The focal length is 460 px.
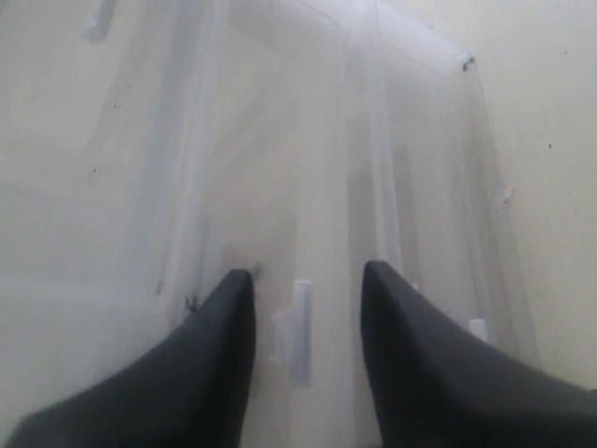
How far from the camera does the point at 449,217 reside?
0.236 metres

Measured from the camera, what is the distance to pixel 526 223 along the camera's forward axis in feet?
0.654

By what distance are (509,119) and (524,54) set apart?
0.034 metres

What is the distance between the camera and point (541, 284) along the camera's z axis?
7.33 inches

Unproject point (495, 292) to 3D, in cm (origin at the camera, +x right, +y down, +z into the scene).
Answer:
(8.7, 3.9, 20.3)

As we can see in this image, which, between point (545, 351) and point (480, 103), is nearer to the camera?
point (545, 351)

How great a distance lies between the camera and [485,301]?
0.206 m

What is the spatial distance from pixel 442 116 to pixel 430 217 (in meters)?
0.062

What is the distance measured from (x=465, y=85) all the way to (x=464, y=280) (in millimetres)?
110

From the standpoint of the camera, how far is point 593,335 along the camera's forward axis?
0.164 m

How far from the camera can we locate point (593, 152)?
18.3 cm

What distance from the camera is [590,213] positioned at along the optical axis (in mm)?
177

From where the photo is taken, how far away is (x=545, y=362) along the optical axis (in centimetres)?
17.6

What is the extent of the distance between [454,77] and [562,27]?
0.061 m

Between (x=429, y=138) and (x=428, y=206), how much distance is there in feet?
0.140

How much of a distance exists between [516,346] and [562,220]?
5.4 cm

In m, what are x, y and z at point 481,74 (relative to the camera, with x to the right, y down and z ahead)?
(0.099, -0.069, 0.247)

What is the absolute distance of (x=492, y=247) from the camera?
0.693 feet

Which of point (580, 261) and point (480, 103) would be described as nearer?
point (580, 261)

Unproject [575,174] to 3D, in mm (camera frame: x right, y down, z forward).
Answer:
(112, -12, 187)
